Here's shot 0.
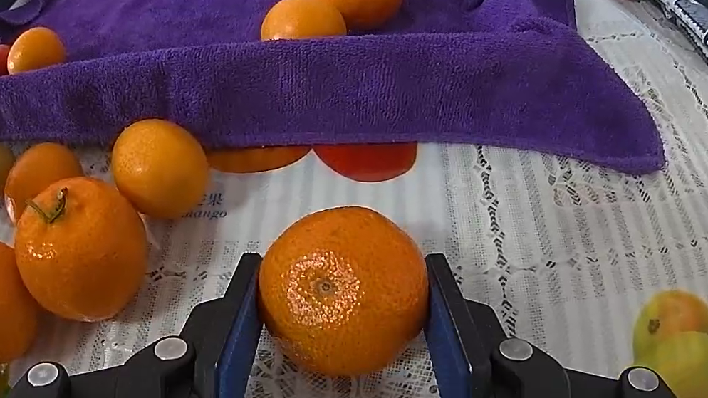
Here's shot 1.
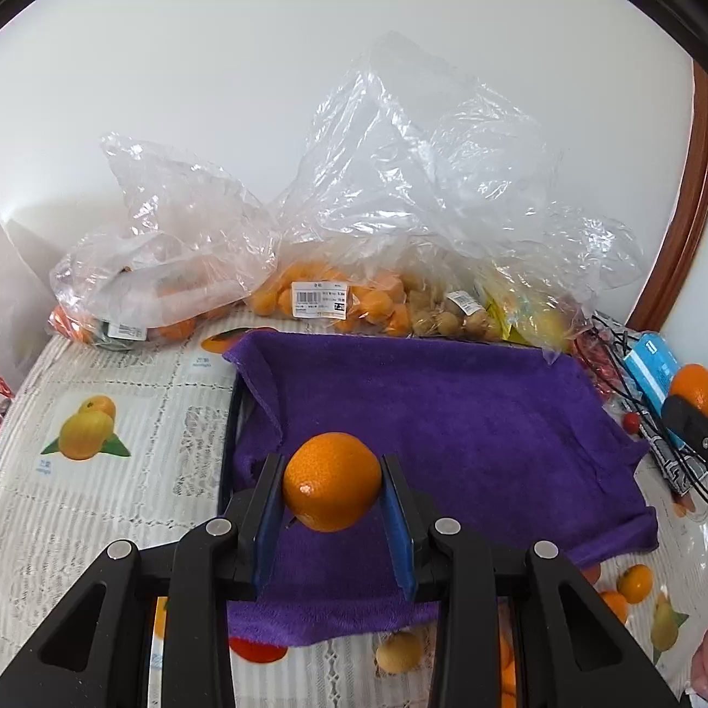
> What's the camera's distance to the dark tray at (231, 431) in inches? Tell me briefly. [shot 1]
From the lens, the dark tray at (231, 431) is about 8.1 inches away.
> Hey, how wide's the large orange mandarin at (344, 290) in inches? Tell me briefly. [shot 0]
Side to side, the width of the large orange mandarin at (344, 290) is about 1.6 inches.
